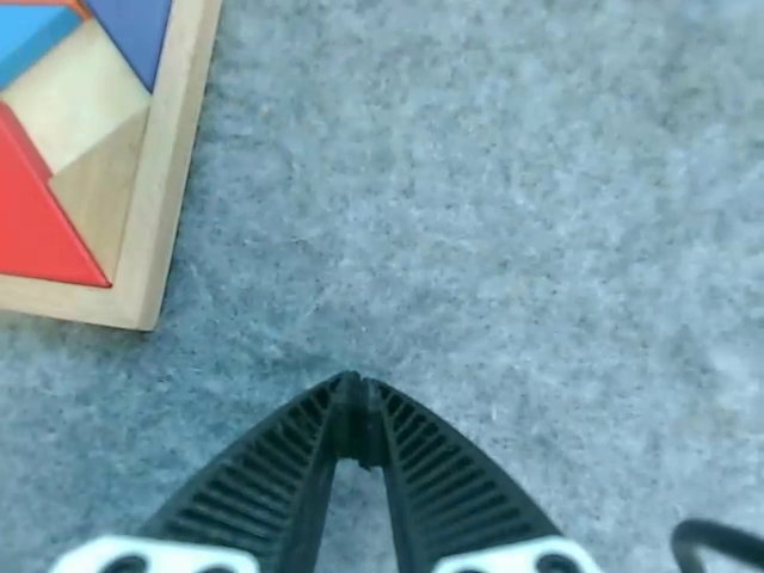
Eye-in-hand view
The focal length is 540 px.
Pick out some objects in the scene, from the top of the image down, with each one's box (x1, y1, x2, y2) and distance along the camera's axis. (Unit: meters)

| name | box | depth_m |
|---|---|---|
| blue puzzle block | [87, 0, 172, 92] | 0.148 |
| wooden puzzle tray | [0, 0, 222, 331] | 0.152 |
| natural wood puzzle block | [0, 0, 222, 331] | 0.137 |
| blue puzzle block | [0, 5, 81, 90] | 0.151 |
| red triangle block | [0, 103, 111, 288] | 0.142 |

